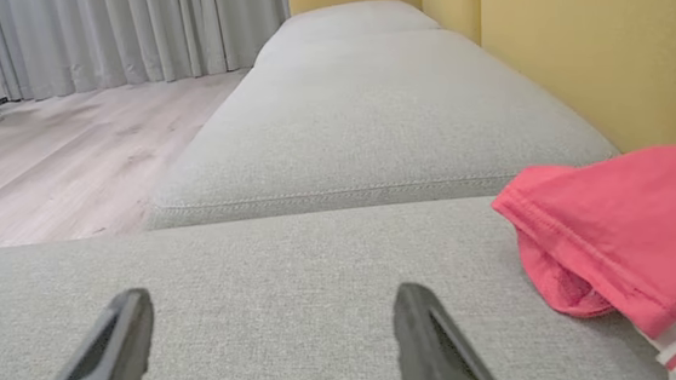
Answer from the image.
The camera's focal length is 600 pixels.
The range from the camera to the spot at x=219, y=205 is 64.6 centimeters.
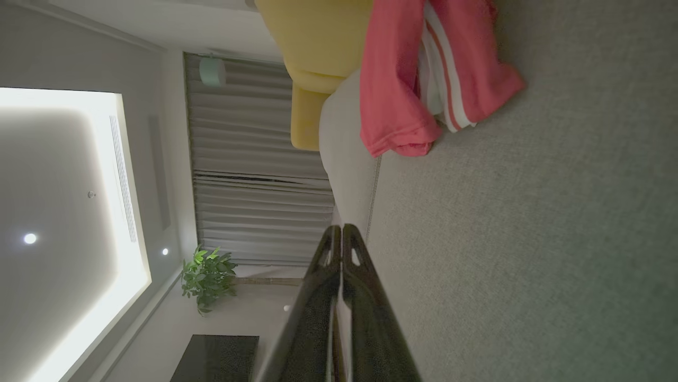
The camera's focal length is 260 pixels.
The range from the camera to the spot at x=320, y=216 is 402.7 centimeters.
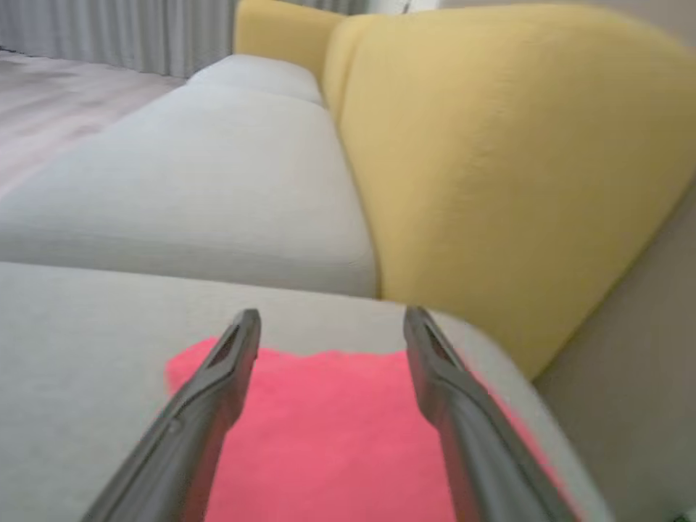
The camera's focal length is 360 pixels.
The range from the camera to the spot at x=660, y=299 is 47.0 centimeters.
